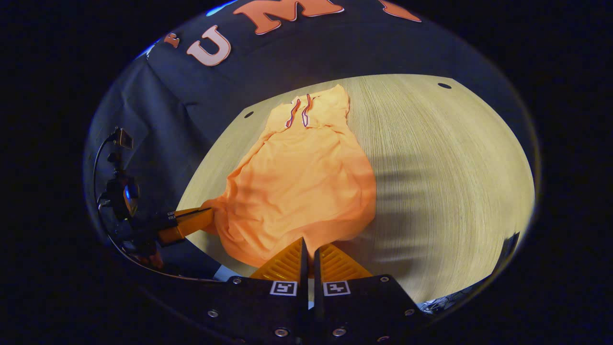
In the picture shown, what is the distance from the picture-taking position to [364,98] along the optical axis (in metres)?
0.347

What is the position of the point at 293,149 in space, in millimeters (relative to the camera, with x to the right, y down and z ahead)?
(-28, -62, 304)

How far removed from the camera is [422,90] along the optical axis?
0.928 ft

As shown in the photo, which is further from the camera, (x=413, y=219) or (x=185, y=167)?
(x=185, y=167)

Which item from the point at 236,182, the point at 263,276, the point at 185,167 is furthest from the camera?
the point at 185,167

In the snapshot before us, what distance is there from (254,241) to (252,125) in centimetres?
45.7

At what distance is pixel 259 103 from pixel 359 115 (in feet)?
1.952

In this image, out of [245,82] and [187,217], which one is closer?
[187,217]

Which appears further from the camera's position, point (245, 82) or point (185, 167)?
point (185, 167)

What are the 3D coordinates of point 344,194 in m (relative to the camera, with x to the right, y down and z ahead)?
(0.049, 0.028, 0.198)

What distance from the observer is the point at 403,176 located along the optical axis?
7.20 inches

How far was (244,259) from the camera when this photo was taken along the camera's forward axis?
181mm

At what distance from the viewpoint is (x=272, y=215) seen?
0.717 ft

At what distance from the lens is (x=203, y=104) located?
0.627 m

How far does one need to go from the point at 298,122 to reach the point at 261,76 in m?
0.449

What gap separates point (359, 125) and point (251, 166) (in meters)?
0.248

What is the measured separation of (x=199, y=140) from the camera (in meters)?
0.778

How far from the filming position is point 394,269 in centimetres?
12.0

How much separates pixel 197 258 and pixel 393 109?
1456mm

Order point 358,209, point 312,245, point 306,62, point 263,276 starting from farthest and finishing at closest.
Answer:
point 306,62
point 358,209
point 312,245
point 263,276

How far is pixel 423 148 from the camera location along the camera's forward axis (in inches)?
7.54

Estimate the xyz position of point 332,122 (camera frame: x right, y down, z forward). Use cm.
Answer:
(5.2, -12.9, 30.2)

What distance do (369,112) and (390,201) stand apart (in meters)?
0.235
